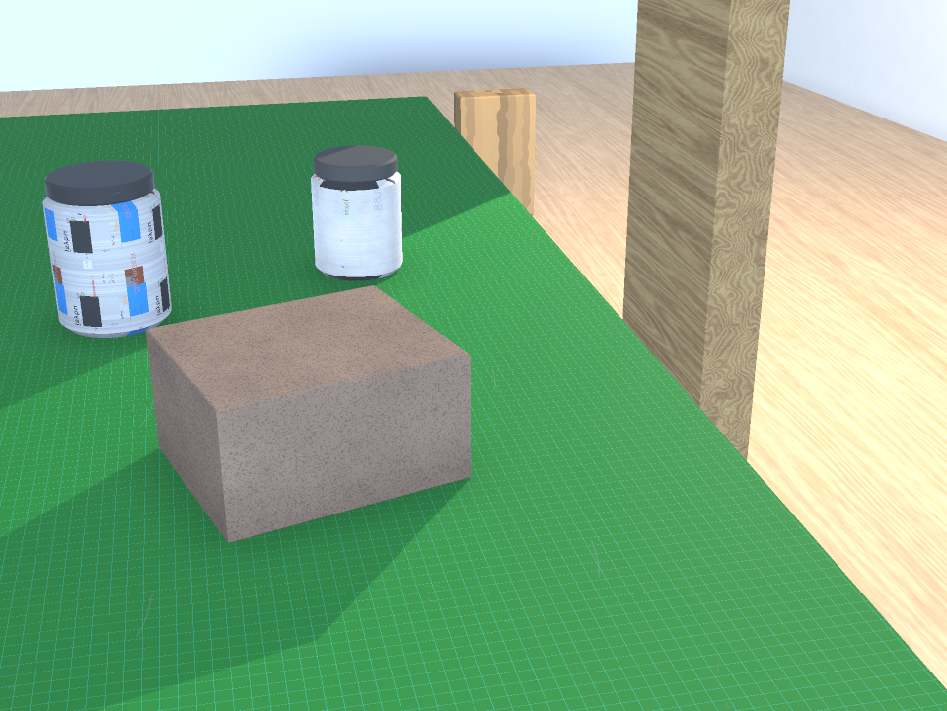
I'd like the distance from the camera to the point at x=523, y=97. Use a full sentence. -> The point at x=523, y=97 appears at a camera distance of 344.9cm.
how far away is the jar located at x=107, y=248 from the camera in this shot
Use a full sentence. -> Along the camera's viewing axis, the jar located at x=107, y=248 is 99.8cm out.
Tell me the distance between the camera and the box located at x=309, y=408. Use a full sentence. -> The scene depth at the box located at x=309, y=408 is 74.5cm.
